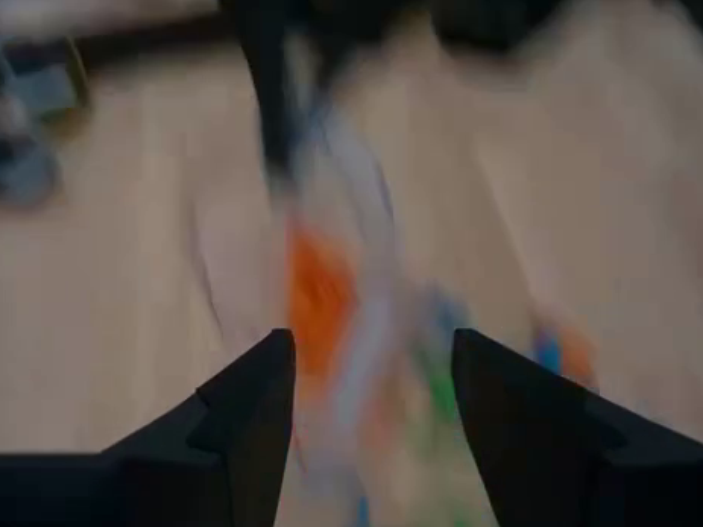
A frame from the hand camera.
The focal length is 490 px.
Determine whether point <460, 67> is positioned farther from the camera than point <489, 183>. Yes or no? Yes
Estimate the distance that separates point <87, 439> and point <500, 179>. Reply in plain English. It comes to 38.0 cm.
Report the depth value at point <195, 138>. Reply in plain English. It's about 46.9 cm away.
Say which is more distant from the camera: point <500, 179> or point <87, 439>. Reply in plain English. Point <500, 179> is further.
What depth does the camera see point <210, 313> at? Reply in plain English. Looks like 38.0 cm.
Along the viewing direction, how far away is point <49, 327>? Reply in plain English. Approximately 38.2 cm.
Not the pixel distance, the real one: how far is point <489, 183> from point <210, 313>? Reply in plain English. That's roughly 25.7 cm.
